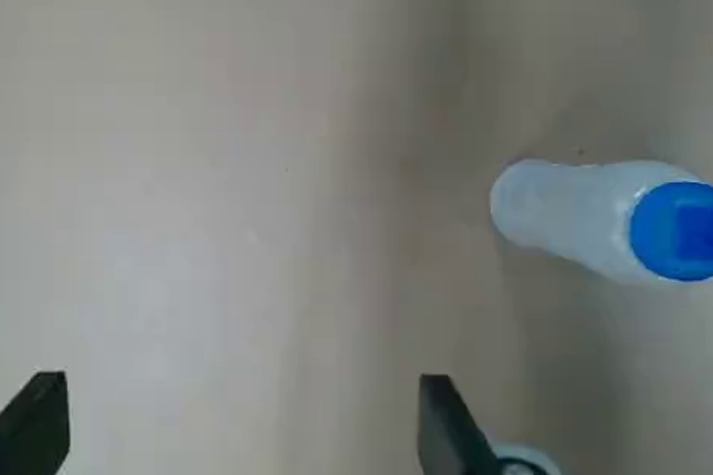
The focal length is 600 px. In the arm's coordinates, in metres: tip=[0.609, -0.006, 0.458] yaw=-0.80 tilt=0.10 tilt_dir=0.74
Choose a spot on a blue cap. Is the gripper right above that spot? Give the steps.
Blue cap: at (690, 232)
Where the gripper would land: (276, 228)
Gap right in the picture ≈ 0.256 m
Gap up in the picture ≈ 0.020 m
Picture right, in the arm's axes = (cos(yaw), sin(yaw)) = (cos(-0.80), sin(-0.80)) = (0.697, -0.717)
Picture up, in the arm's axes = (-sin(yaw), cos(yaw)) = (0.717, 0.697)
Move = gap right × picture right + gap up × picture up = 0.256 × (0.697, -0.717) + 0.020 × (0.717, 0.697) = (0.193, -0.170) m
Goal = tip + move = (0.609, -0.006) + (0.193, -0.170) = (0.802, -0.176) m
Distance to move = √(0.193² + (-0.170)²) = 0.257 m
Lined up (within 0.02 m)? 0.257 ≥ 0.02, so no
